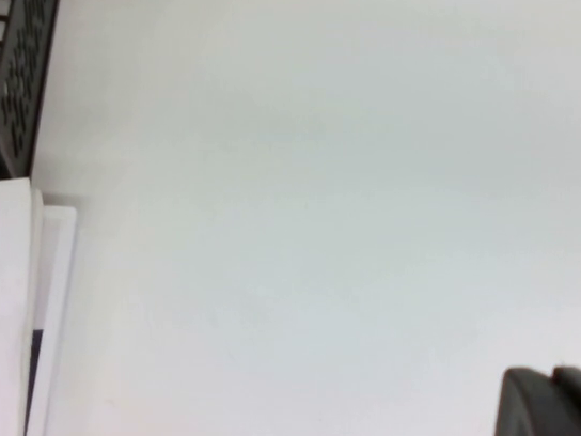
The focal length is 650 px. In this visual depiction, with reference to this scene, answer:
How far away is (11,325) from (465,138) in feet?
1.17

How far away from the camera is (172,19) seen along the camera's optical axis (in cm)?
51.8

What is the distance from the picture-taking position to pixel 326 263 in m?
0.45

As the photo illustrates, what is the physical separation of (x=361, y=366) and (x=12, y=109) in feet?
0.86

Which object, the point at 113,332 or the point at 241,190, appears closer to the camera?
the point at 113,332

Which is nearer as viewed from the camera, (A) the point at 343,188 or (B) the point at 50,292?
(B) the point at 50,292

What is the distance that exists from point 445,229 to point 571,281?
99 millimetres

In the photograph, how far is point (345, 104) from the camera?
1.685ft

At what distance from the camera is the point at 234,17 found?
0.53m

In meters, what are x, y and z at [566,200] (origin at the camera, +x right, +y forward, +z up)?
(0.215, 0.509, 0.014)

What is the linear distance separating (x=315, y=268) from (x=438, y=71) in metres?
0.22

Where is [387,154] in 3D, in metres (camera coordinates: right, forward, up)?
(0.074, 0.499, 0.049)

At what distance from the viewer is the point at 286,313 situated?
42.4cm

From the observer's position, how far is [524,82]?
0.56 m

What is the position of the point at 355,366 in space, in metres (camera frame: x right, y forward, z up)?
(0.042, 0.417, -0.096)

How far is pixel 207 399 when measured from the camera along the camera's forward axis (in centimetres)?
38.9

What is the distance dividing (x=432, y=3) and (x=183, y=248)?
322mm

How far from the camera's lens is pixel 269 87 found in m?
0.51

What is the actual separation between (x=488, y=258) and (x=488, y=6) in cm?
25.0

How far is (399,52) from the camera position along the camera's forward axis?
0.55 metres

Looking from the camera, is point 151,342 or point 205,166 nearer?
point 151,342
